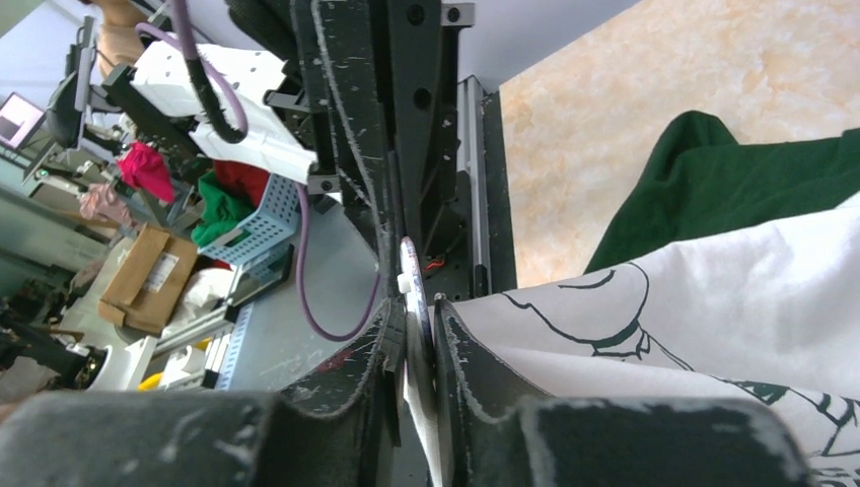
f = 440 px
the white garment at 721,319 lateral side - Right.
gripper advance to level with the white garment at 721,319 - 2.2 inches.
